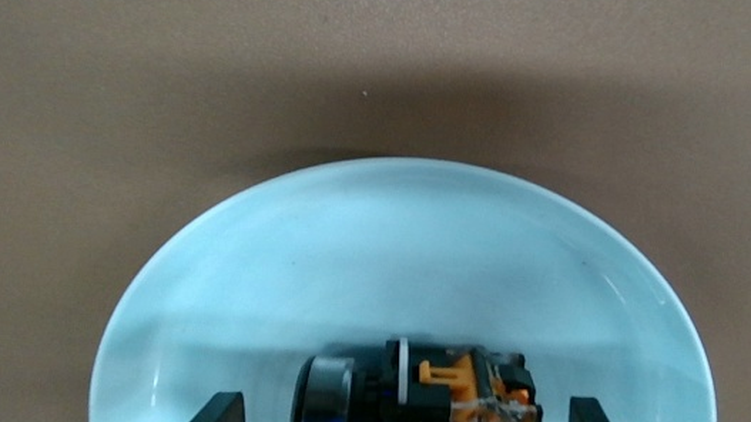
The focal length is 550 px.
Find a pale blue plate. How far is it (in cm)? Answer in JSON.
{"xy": [325, 257], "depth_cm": 16.1}
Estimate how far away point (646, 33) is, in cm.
14.7
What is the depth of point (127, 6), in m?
0.144
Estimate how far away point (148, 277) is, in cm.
14.6
